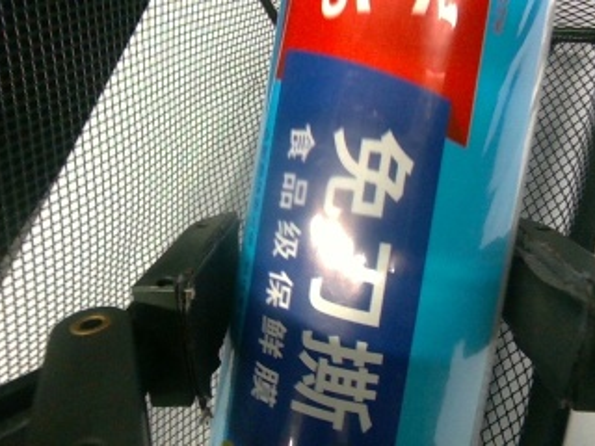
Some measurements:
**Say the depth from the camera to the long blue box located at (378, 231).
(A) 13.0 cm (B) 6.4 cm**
B

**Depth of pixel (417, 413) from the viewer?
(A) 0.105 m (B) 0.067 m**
B

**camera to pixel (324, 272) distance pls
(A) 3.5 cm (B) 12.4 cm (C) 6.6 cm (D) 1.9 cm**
C

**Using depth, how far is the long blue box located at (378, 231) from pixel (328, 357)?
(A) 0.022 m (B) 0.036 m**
A

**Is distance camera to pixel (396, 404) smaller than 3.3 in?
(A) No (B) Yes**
B

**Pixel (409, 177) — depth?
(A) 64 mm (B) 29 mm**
A

